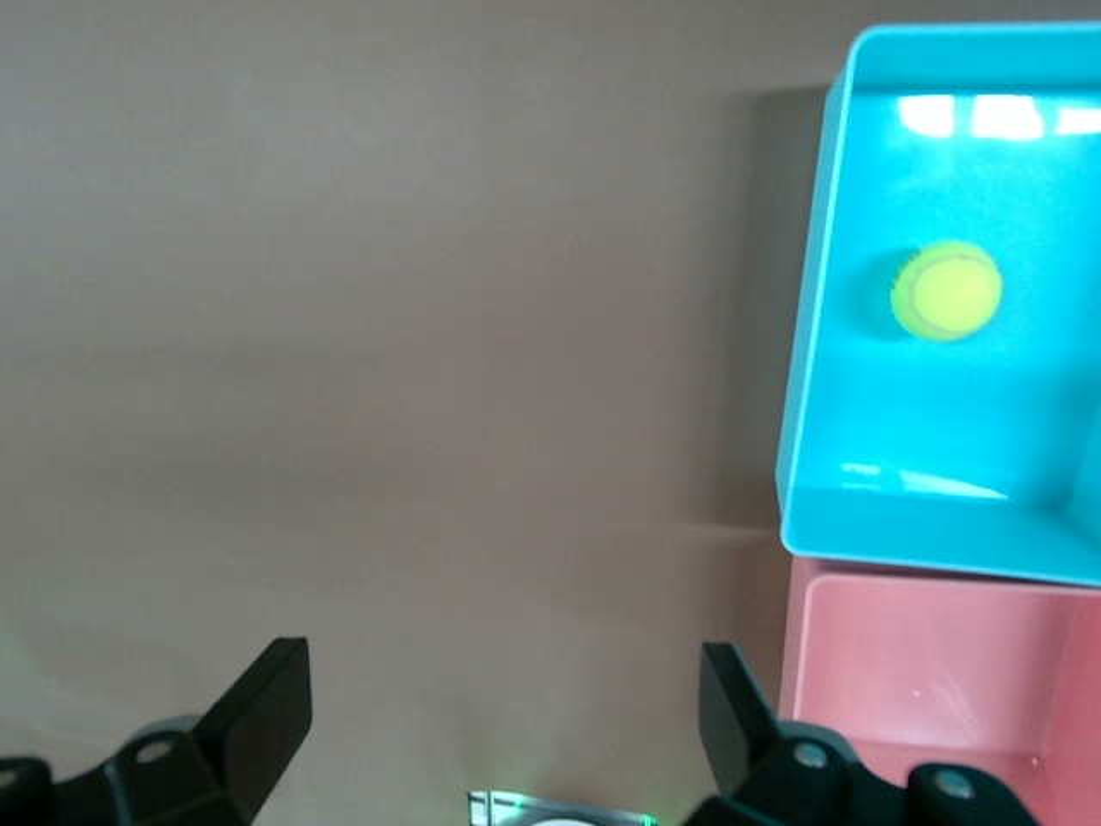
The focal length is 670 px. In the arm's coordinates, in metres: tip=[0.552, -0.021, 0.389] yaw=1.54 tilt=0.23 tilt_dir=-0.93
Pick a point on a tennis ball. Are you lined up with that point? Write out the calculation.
Tennis ball: at (947, 291)
Going straight down, the gripper lands at: (623, 367)
Offset right in the picture ≈ 0.212 m
Offset up in the picture ≈ 0.066 m
Picture right, in the arm's axes = (cos(yaw), sin(yaw)) = (cos(1.54), sin(1.54)) = (0.031, 1.000)
Picture up, in the arm's axes = (-sin(yaw), cos(yaw)) = (-1.000, 0.031)
Move = offset right * picture right + offset up * picture up = 0.212 * (0.031, 1.000) + 0.066 * (-1.000, 0.031) = (-0.059, 0.214) m
Goal = tip + move = (0.552, -0.021) + (-0.059, 0.214) = (0.493, 0.193) m
Distance to move = sqrt((-0.059)^2 + 0.214^2) = 0.222 m
Lined up (within 0.02 m)? 0.222 >= 0.02, so no
